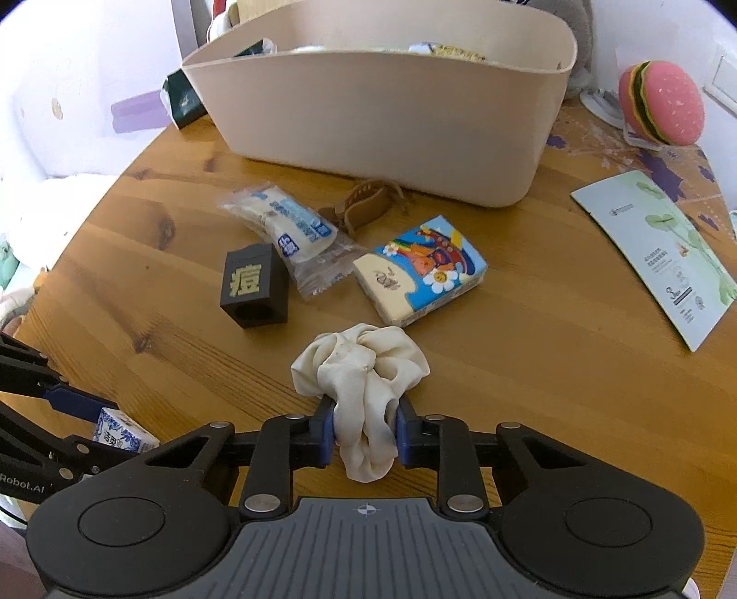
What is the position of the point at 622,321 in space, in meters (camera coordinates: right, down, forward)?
(0.171, -0.003, 0.183)

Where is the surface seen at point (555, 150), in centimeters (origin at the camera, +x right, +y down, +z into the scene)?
(17.8, -16.3, 25.5)

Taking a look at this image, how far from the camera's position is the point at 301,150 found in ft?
0.790

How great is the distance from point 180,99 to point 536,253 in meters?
0.454

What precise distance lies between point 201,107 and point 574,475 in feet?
1.679

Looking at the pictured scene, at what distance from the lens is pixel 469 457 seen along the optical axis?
77 mm

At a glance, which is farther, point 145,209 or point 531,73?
point 145,209

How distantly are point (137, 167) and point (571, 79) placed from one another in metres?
0.547

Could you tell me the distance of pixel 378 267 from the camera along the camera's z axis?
0.631 feet

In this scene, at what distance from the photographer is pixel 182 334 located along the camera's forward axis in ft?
0.723

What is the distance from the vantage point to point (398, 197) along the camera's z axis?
0.235 m

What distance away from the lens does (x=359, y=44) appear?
0.292m

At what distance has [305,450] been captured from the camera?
9.2 centimetres

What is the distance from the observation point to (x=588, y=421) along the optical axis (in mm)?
162

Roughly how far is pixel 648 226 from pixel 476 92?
0.196 meters

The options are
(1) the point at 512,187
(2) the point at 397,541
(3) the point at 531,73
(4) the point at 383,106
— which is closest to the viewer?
(2) the point at 397,541

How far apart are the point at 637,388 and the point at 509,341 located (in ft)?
0.312

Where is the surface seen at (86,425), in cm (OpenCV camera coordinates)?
(-22.2, 8.0, 20.0)

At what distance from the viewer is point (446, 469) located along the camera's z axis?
71 mm

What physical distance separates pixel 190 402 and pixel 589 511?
8.52 inches

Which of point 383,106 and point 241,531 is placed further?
point 383,106

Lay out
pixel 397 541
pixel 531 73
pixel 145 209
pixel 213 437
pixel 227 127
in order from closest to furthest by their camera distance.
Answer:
pixel 397 541
pixel 213 437
pixel 531 73
pixel 227 127
pixel 145 209

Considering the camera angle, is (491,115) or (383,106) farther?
(383,106)
